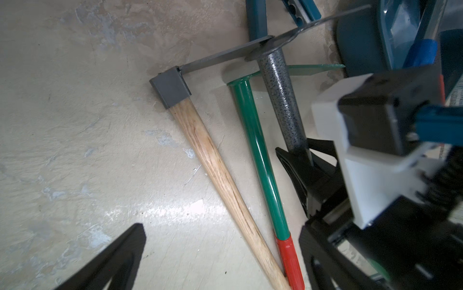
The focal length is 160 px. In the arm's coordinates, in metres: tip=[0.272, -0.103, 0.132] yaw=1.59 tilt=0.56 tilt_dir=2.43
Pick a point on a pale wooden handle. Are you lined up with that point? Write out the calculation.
Pale wooden handle: at (184, 112)
Spot straight below the gripper: (188, 178)
Gap right in the image ≈ -0.010 m
Gap up in the image ≈ 0.073 m
Image right, in the arm's axes = (cos(yaw), sin(yaw)) = (cos(1.59), sin(1.59)) = (-0.019, 1.000)
Image up, in the arm's axes = (-sin(yaw), cos(yaw)) = (-1.000, -0.019)
Move = gap right × image right + gap up × image up = -0.010 × (-0.019, 1.000) + 0.073 × (-1.000, -0.019) = (-0.073, -0.011) m
New position = tip + move = (0.272, -0.103) + (-0.073, -0.011) = (0.199, -0.114) m
Distance to move = √((-0.073)² + (-0.011)²) = 0.074 m
Lined up (within 0.02 m)? 0.074 ≥ 0.02, so no
